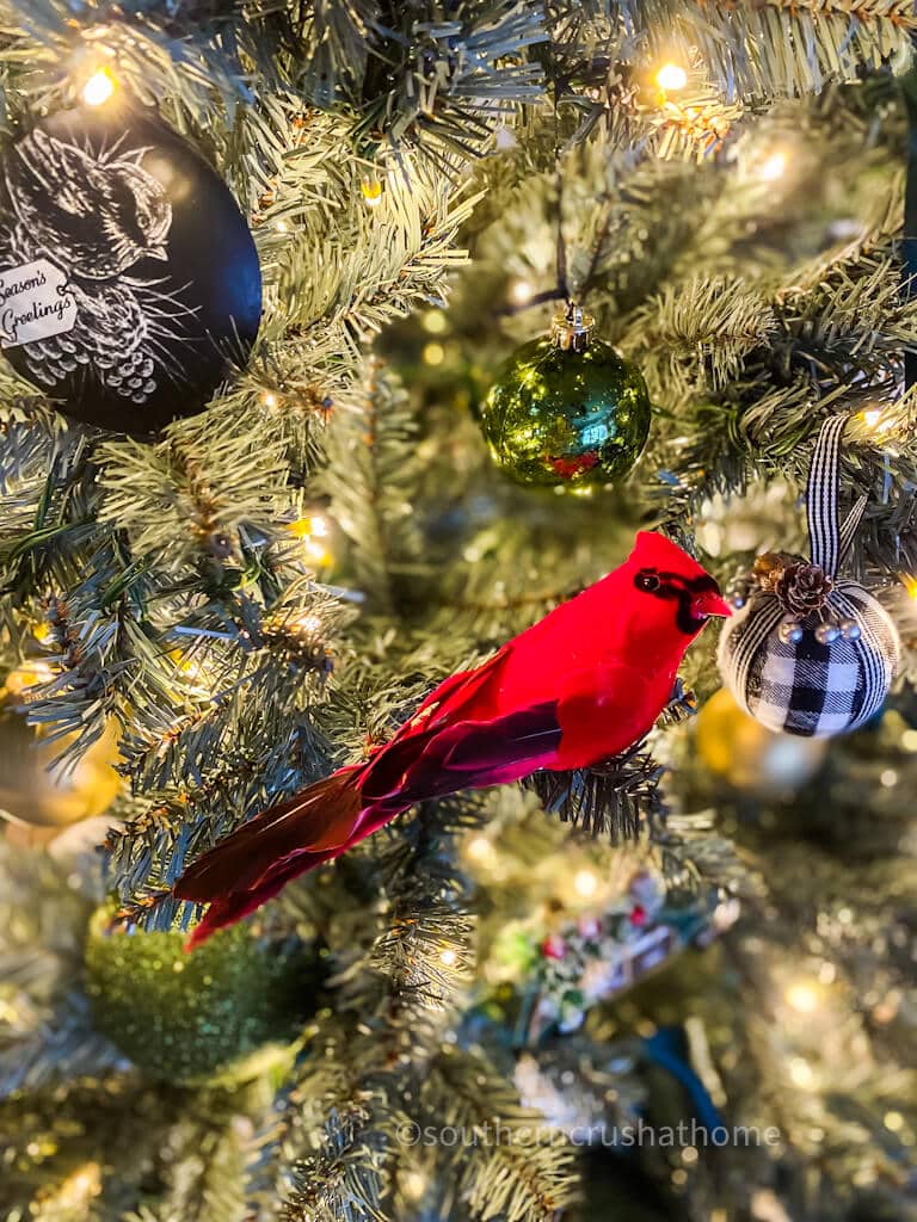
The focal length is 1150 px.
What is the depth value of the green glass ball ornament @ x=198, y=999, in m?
It's roughly 0.471 m from the lens.
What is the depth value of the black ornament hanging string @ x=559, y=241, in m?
It's roughly 0.414 m from the lens.
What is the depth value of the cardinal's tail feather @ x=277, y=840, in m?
It's roughly 0.331 m from the lens.
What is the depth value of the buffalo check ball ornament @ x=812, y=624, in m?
It's roughly 0.375 m from the lens.
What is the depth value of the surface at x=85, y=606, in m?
It's roughly 0.350 m from the lens.
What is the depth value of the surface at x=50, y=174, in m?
It's roughly 0.315 m from the lens.
